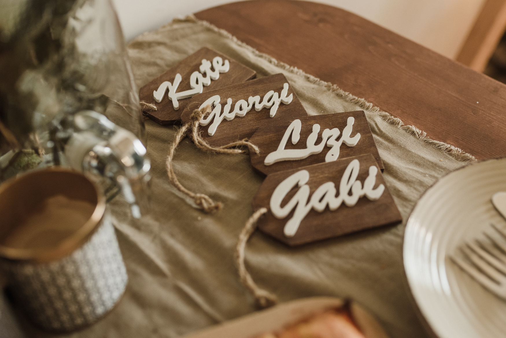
From the image, the width of the dark stained wood tag at (326, 198) is estimated at 5.1 centimetres.
The estimate for the length of the white script lettering at (321, 194) is 7.4 centimetres.
The camera is separated from the knotted twine loop at (204, 146) by 37.6 centimetres.
Measured end to end, the dark stained wood tag at (326, 198) is approximately 9.2 centimetres.
